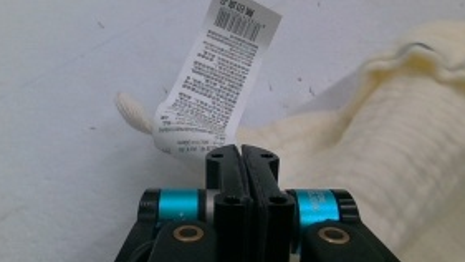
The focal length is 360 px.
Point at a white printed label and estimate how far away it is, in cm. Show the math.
Location: (217, 77)
Edge pixels: (184, 64), (246, 95)
Size in pixels = √((246 - 184)² + (95 - 64)²) = 69 px
True size ≈ 2.5 cm
Distance = focal length × true size / size in pixels = 360 × 2.5 / 69 = 13.0 cm
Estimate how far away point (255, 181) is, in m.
0.088
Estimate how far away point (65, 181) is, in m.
0.148
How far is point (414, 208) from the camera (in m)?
0.117
